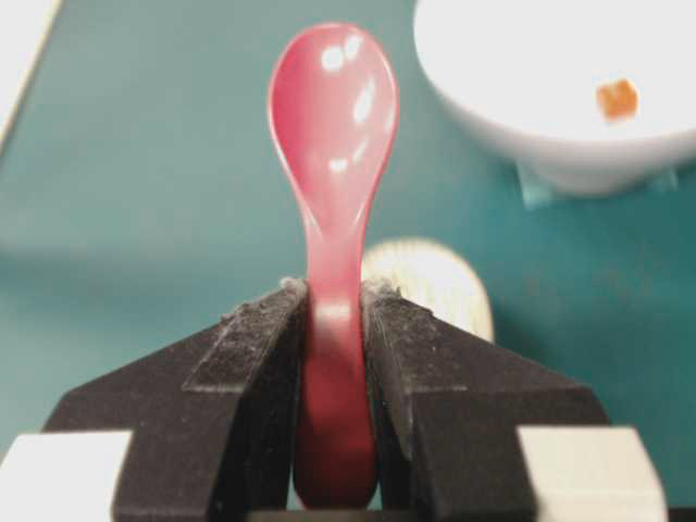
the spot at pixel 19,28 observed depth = 53.9 centimetres
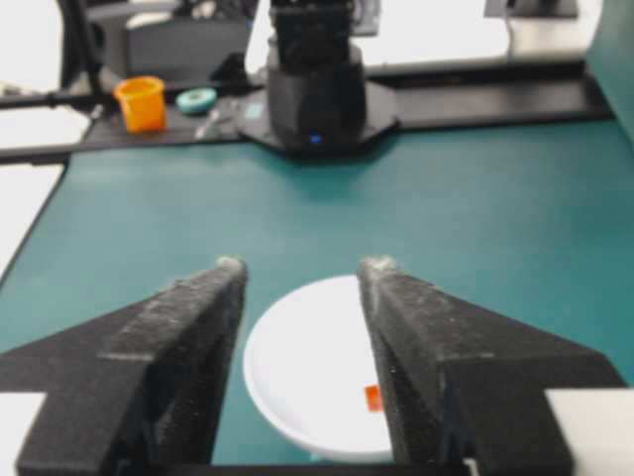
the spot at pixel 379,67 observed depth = 99.8 centimetres
